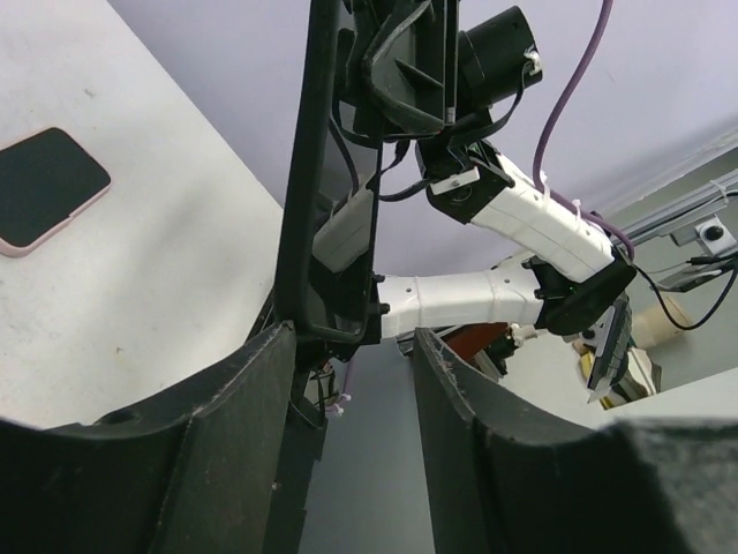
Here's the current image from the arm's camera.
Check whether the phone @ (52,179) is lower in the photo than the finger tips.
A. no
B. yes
A
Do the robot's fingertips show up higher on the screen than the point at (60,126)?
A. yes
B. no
B
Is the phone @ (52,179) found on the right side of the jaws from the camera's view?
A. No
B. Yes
A
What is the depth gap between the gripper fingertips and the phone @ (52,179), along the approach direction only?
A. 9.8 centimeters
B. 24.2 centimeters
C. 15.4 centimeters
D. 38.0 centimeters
B
